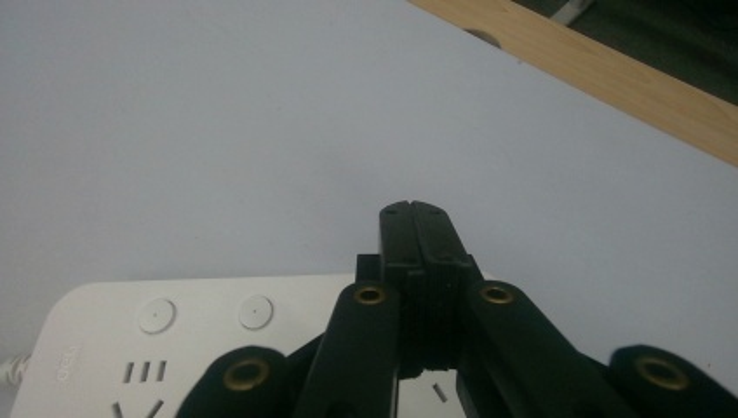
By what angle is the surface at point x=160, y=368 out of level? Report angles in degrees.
0

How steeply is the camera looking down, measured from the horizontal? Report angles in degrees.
61

